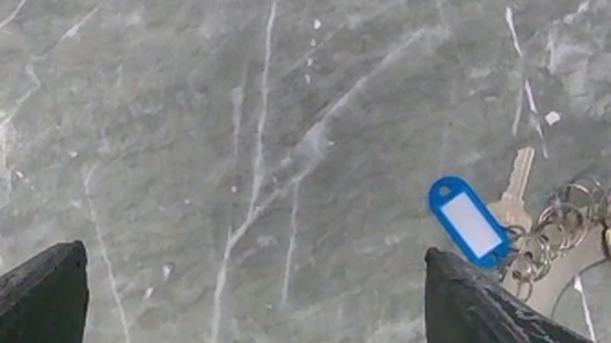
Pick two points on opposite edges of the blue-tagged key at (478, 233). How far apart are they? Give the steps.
Real size ≈ 4.9 cm
Endpoints: (436, 181), (501, 262)
Size in the image = √((501 − 436)² + (262 − 181)²) = 104 px
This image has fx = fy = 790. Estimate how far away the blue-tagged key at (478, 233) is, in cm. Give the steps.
Distance = focal length × real size / size in the image = 790 × 4.9 / 104 = 37.2 cm
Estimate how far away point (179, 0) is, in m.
0.40
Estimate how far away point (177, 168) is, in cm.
37.9
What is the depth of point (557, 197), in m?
0.39
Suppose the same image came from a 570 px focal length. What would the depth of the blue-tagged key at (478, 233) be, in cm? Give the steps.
Distance = focal length × real size / size in the image = 570 × 4.9 / 104 = 26.9 cm
